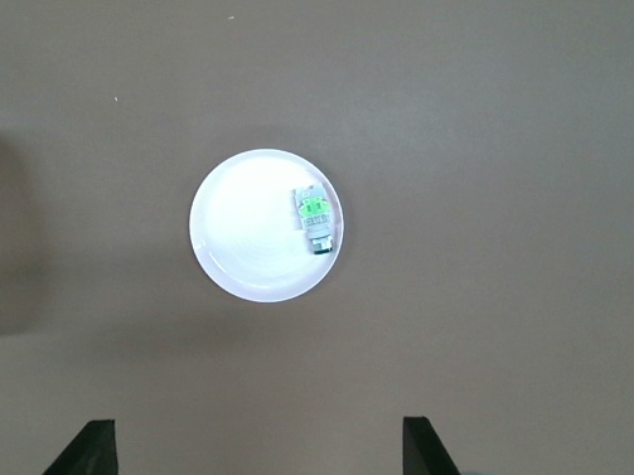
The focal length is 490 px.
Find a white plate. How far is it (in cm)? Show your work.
Position in the image: (245, 229)
Edges: (189, 226), (344, 226)
Apparent size = 344 - 189 = 155 px
True size ≈ 18.6 cm
Distance from the camera = focal length · true size / apparent size = 490 · 18.6 / 155 = 58.8 cm
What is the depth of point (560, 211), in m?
0.597
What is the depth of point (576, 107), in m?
0.580
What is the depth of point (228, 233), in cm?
60.0
